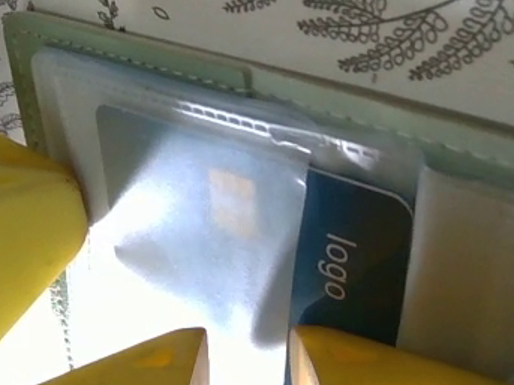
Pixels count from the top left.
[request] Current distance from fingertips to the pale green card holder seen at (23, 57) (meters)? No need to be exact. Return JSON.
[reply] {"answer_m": 0.07}
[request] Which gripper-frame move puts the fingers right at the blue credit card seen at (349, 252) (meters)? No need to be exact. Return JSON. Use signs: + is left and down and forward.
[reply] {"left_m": -0.01, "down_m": -0.02, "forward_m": 0.00}
